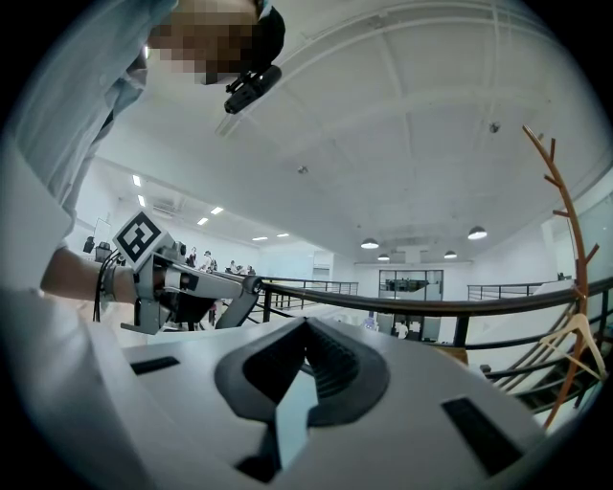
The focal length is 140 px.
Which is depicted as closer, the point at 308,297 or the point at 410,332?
the point at 308,297

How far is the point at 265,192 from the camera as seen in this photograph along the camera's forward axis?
3164 mm

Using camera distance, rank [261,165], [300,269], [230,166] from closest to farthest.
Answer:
1. [230,166]
2. [261,165]
3. [300,269]

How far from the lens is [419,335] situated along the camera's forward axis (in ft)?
18.677

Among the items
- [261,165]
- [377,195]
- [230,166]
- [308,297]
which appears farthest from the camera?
[377,195]

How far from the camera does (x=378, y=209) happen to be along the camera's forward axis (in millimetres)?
4482

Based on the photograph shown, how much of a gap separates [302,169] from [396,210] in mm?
3642

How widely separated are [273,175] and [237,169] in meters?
0.883

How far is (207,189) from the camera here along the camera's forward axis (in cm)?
219.1

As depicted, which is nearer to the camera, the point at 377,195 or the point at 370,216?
the point at 377,195

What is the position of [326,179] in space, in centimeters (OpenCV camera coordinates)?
(45.0, -169.4, 354.6)

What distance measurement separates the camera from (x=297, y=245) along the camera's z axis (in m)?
6.060

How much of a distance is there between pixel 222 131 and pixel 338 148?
229.1 cm

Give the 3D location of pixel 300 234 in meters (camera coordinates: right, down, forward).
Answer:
(-0.246, -0.274, 4.127)

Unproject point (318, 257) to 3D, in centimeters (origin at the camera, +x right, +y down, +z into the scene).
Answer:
(38.5, 54.0, 571.0)

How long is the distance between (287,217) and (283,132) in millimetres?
2023

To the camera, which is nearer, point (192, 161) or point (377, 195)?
point (192, 161)

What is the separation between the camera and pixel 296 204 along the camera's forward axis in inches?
152.41

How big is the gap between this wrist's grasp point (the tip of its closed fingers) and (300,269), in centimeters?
573.4

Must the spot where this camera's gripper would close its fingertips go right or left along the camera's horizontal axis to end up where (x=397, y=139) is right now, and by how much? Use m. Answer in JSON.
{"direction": "right", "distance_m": 1.738}

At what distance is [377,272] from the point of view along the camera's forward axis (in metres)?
6.108

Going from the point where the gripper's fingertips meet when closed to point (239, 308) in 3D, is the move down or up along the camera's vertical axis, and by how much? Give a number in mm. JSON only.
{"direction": "down", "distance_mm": 484}

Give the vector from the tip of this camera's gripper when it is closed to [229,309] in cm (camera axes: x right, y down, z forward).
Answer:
(-74.2, 56.3, 108.6)

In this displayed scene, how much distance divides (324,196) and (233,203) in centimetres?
265.7

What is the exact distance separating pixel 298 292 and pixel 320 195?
12.107ft

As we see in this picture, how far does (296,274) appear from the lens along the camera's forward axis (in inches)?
225.75

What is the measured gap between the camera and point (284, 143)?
253.8 cm
